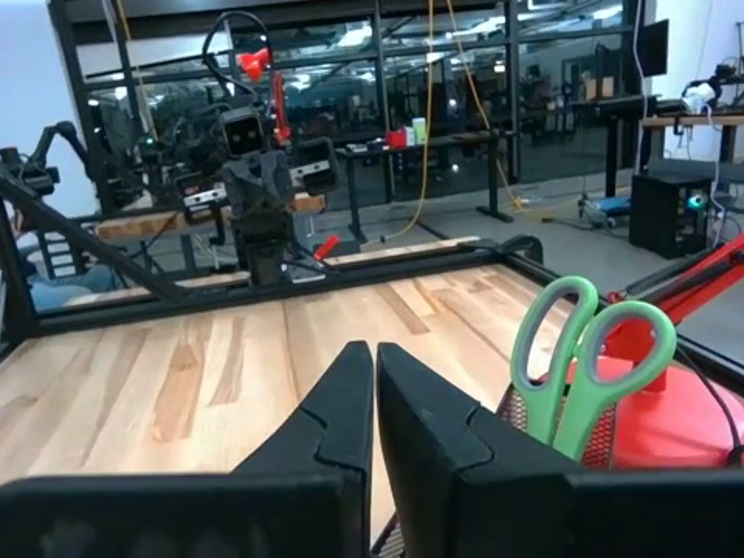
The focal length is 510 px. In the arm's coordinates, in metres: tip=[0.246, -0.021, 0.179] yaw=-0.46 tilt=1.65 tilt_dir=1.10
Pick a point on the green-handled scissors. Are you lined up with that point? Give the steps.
Green-handled scissors: at (585, 360)
Going straight down, the gripper lands: below the image
Offset right in the image ~ 0.108 m
Offset up in the image ~ 0.134 m
Image right, in the arm's axes = (cos(yaw), sin(yaw)) = (cos(-0.46), sin(-0.46)) = (0.896, -0.444)
Image up, in the arm's axes = (-sin(yaw), cos(yaw)) = (0.444, 0.896)
Move = offset right * image right + offset up * image up = 0.108 * (0.896, -0.444) + 0.134 * (0.444, 0.896) = (0.156, 0.072) m
Goal = tip + move = (0.246, -0.021) + (0.156, 0.072) = (0.402, 0.051) m
Distance to move = sqrt(0.156**2 + 0.072**2) = 0.172 m
Lined up (within 0.02 m)? 0.172 >= 0.02, so no
